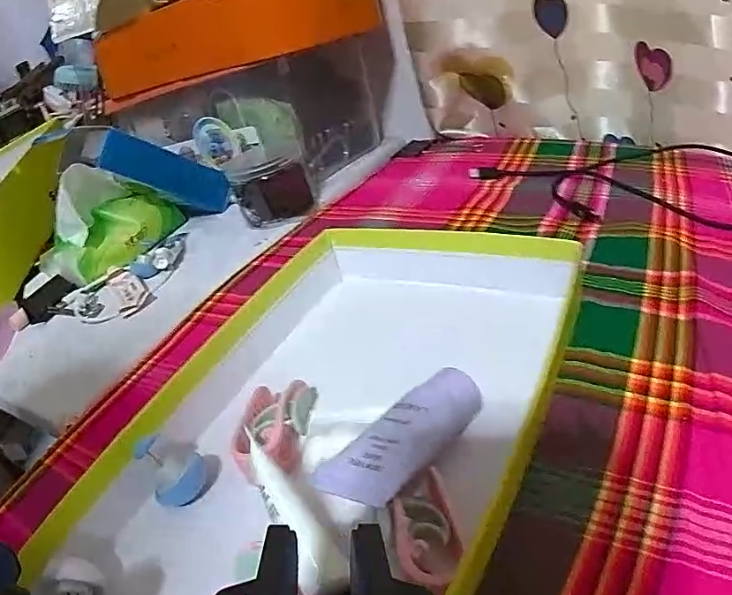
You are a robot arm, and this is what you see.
Tell me: the surface at 533,436 or the surface at 658,292, which is nearer the camera?
[A] the surface at 533,436
[B] the surface at 658,292
Answer:
A
Is the surface at 555,569 further back in the scene than the surface at 287,162?
[A] No
[B] Yes
Answer:
A
Estimate depth: the surface at 538,592.
[A] 312 mm
[B] 667 mm
[C] 146 mm
[D] 68 mm
Answer:
C
